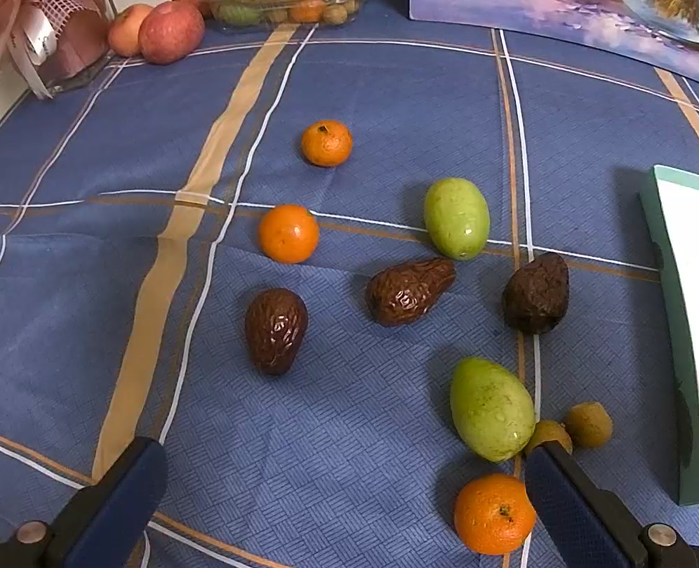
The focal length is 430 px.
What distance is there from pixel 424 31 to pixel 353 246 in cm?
28.4

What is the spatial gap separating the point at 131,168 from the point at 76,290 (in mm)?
116

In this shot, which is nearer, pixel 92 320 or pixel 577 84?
pixel 92 320

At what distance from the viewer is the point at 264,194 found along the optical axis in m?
0.291

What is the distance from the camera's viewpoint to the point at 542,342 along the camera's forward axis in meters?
0.226

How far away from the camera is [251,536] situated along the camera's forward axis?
0.186 metres

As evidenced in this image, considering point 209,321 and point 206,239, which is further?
point 206,239

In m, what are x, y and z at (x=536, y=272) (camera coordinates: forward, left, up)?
(0.218, -0.101, 0.007)

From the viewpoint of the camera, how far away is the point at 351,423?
21.3cm

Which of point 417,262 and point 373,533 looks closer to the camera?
point 373,533

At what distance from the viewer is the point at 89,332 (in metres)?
0.250

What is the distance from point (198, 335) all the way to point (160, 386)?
0.038 meters

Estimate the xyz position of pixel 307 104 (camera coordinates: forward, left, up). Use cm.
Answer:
(33.6, 3.4, 14.9)

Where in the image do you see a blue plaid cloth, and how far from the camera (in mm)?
(335, 86), 346 mm

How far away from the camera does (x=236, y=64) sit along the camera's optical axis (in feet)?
1.261

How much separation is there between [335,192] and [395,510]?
0.201 m

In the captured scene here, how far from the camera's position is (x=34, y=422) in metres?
0.221

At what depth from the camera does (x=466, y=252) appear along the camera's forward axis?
0.238 metres
